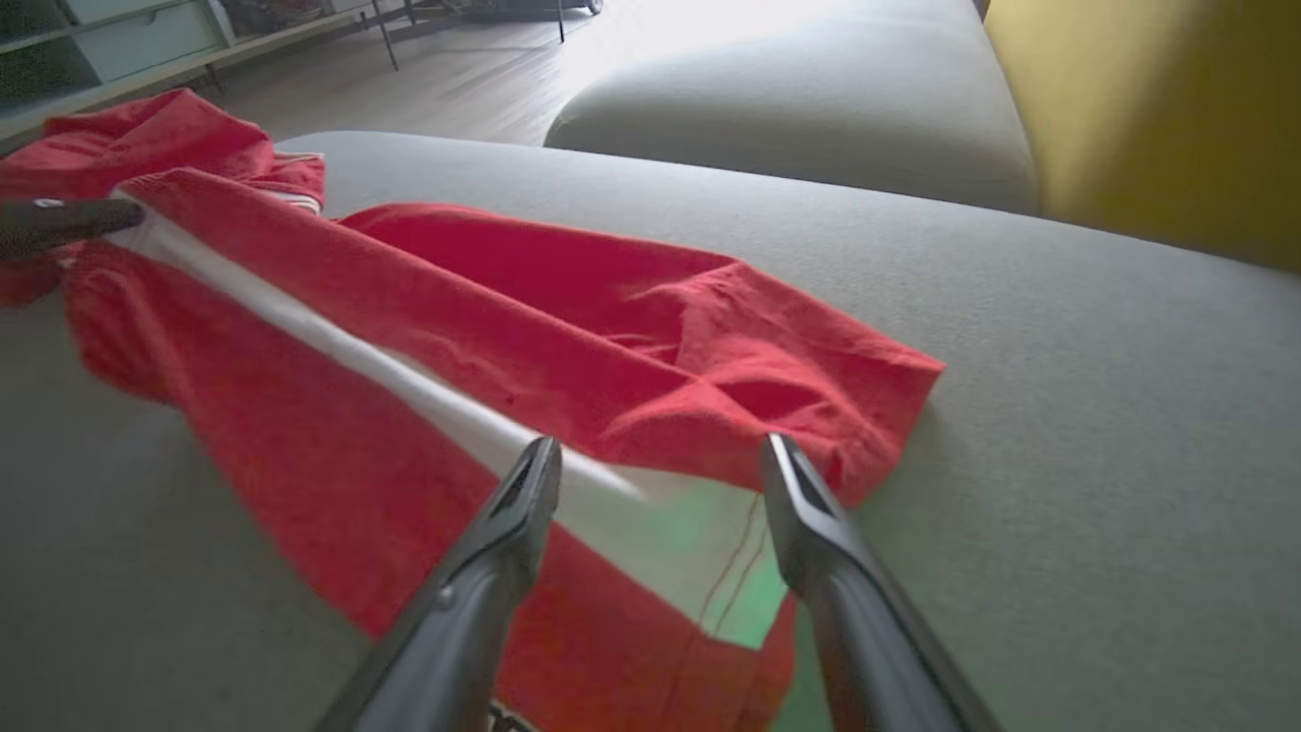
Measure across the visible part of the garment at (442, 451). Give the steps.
Real size ≈ 18.1 cm
Edges: (359, 624), (551, 226)
Size in pixels = sqrt((551 - 359)^2 + (624 - 226)^2) = 442 px
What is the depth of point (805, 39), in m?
0.71
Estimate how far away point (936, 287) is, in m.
0.26
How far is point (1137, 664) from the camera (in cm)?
13.8
